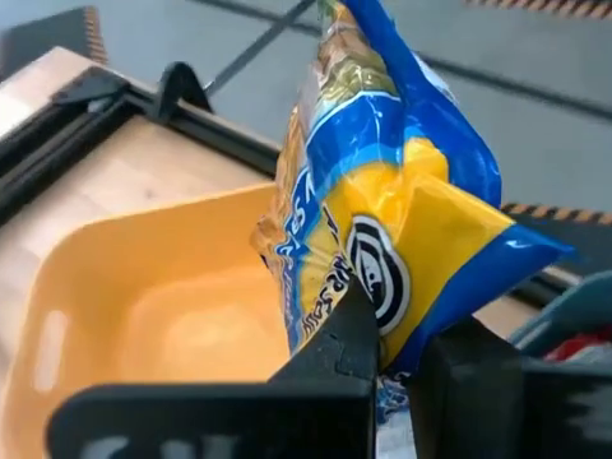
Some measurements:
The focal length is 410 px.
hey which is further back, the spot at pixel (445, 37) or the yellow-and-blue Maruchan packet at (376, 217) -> The spot at pixel (445, 37).
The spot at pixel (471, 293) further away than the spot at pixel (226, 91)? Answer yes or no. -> No.
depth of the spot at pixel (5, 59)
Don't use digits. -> Eighty-two inches.
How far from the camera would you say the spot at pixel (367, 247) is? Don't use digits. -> Four inches.
